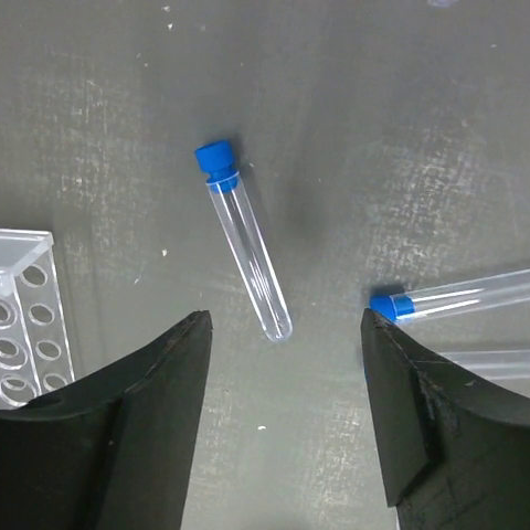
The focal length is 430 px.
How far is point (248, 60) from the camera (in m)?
0.148
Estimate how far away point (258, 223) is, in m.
0.174
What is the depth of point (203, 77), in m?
0.150
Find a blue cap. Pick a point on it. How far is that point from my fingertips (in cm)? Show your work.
Where the fingertips would meet: at (284, 321), depth ≈ 14.9 cm
Blue cap: at (215, 157), depth ≈ 15.2 cm
Forward = object depth - fingertip depth = 15.2 - 14.9 = 0.3 cm
Right of the fingertips ≈ -2.4 cm
Down from the fingertips ≈ -5.7 cm
Straight-line distance = sqrt(forward^2 + right^2 + down^2) = sqrt(0.3^2 + (-2.4)^2 + (-5.7)^2) = 6.2 cm
